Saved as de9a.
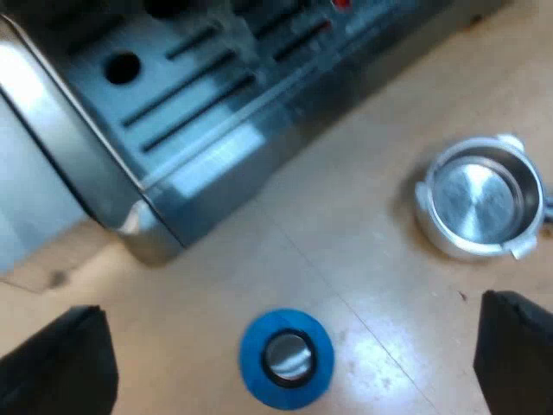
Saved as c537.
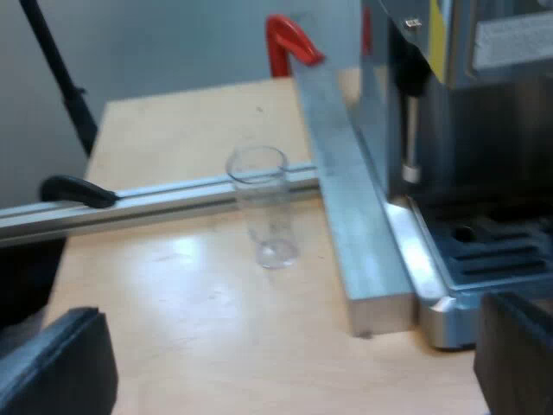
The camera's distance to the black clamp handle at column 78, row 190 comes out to 0.56m.
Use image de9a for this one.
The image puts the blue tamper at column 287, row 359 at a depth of 0.28m.
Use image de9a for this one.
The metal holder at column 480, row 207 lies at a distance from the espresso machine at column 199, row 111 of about 0.16m.
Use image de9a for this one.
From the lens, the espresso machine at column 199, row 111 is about 0.25m away.
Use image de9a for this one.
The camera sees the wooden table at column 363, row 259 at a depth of 0.30m.
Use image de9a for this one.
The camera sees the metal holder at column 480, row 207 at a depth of 0.28m.
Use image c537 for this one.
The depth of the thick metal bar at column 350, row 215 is 0.48m.
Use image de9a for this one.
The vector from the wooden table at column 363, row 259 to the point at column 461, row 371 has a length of 0.08m.
